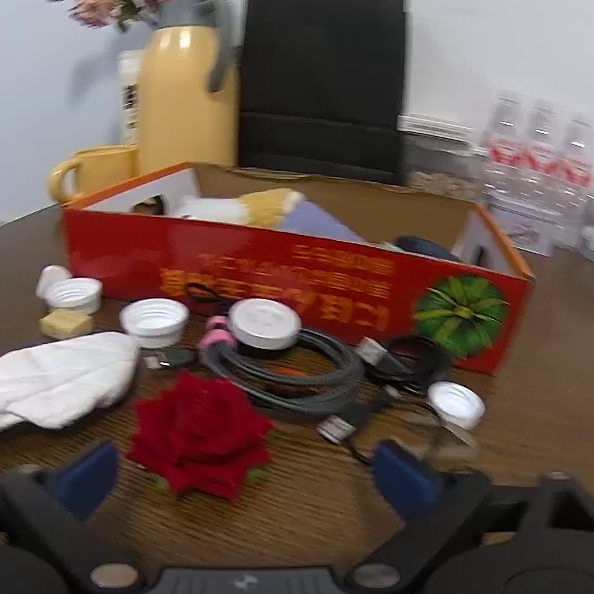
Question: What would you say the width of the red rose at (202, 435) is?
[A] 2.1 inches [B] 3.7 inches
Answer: A

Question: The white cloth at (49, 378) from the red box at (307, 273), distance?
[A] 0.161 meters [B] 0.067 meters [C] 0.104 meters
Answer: A

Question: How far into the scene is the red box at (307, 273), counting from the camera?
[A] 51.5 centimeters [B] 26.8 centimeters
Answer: B

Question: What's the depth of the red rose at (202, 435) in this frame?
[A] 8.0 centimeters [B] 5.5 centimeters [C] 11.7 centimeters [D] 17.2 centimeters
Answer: D

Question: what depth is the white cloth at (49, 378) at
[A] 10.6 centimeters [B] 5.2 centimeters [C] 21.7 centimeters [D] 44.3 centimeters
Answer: C

